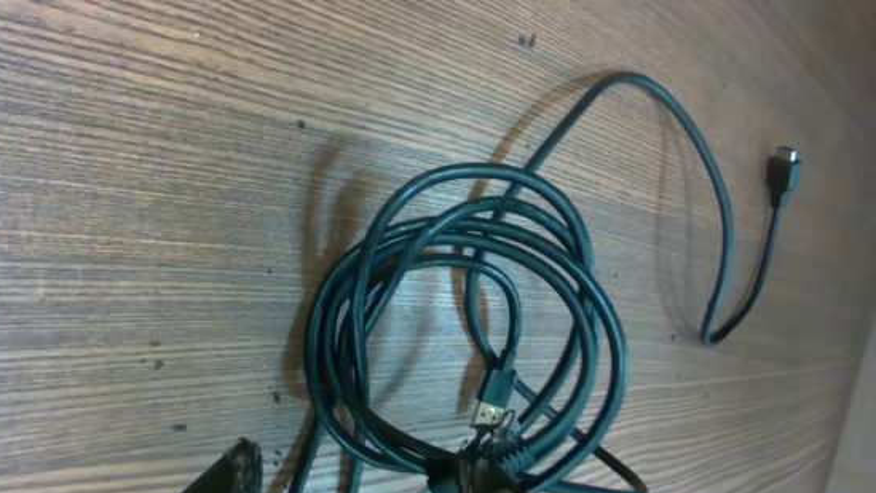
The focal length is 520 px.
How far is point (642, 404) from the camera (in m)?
0.367
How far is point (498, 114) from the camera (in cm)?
23.6
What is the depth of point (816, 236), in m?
0.503
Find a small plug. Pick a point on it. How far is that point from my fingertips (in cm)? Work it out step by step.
Where the fingertips would meet: pixel (361, 471), depth ≈ 9.5 cm
Small plug: pixel (785, 161), depth ≈ 39.7 cm
Ahead = object depth − fingertip depth = 39.7 − 9.5 = 30.2 cm
Right of the fingertips ≈ 32.6 cm
Down from the fingertips ≈ -13.2 cm
Straight-line distance = √(ahead² + right² + down²) = √(30.2² + 32.6² + (-13.2)²) = 46.4 cm
